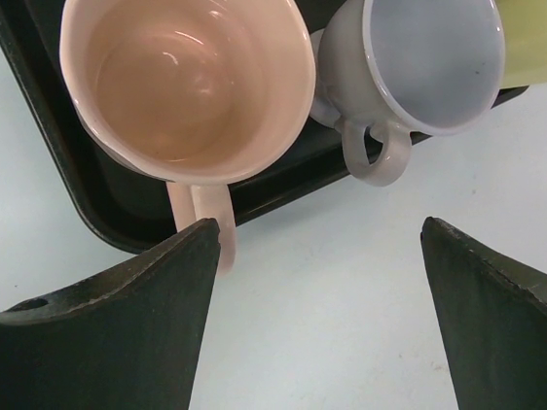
Where would the mug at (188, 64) land, bottom or top, once the image is given a quarter-turn clockwise?
A. bottom
B. top
B
For someone standing in front of the camera and facing it, is the mug to their right or left?
A. left
B. right
B
